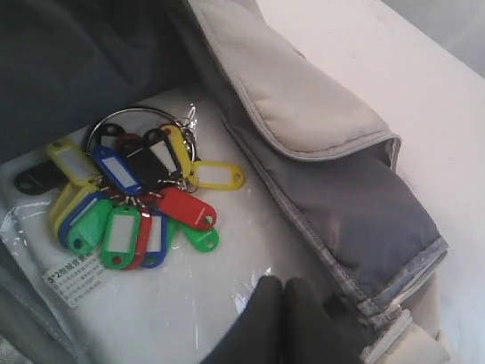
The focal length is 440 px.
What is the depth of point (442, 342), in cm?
29.6
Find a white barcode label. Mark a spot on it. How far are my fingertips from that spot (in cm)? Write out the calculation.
Where the fingertips would meet: pixel (281, 312), depth ≈ 12.0 cm
White barcode label: pixel (80, 275), depth ≈ 29.2 cm
Forward = object depth − fingertip depth = 29.2 − 12.0 = 17.2 cm
Right of the fingertips ≈ -13.4 cm
Down from the fingertips ≈ 2.1 cm
Distance = √(forward² + right² + down²) = √(17.2² + (-13.4)² + 2.1²) = 21.9 cm
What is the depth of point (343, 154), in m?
0.377
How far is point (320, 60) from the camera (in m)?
0.562
